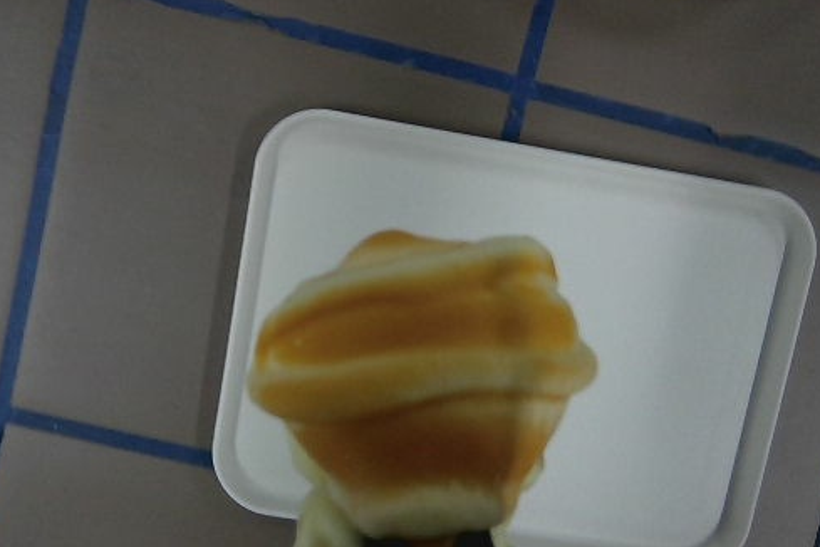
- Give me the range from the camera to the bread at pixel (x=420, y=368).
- 12.7 cm
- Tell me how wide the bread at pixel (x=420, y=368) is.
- 5.2 cm
